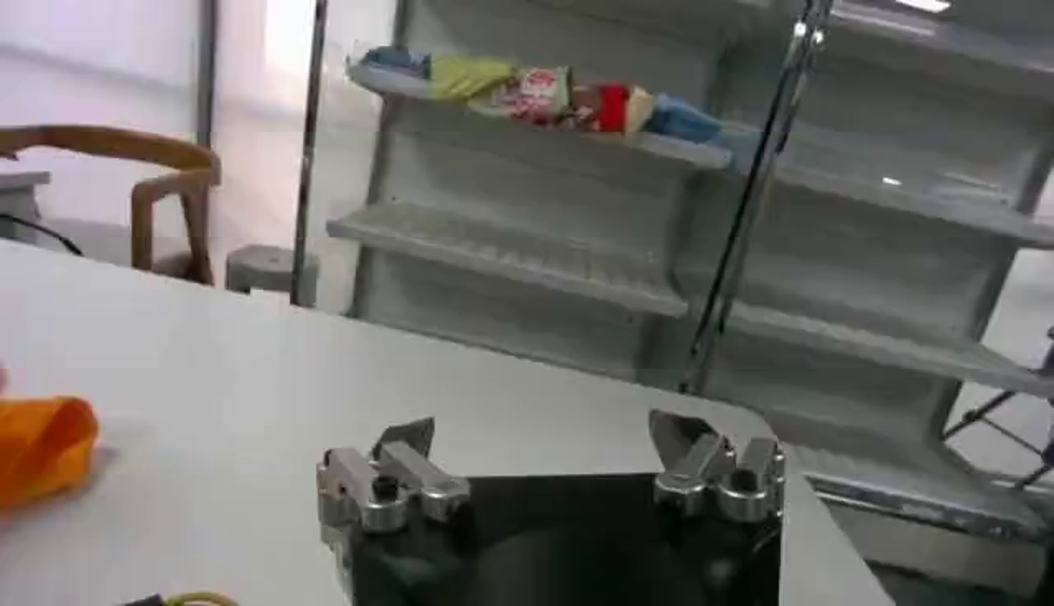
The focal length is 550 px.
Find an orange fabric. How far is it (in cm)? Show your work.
Location: (50, 428)
Edge pixels: (49, 400), (49, 493)
Apparent size = 493 - 400 = 93 px
True size ~ 5.9 cm
Distance = focal length * true size / apparent size = 550 * 5.9 / 93 = 34.9 cm
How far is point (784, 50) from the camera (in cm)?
106.2
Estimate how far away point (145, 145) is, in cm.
172.1
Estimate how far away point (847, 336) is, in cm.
132.1
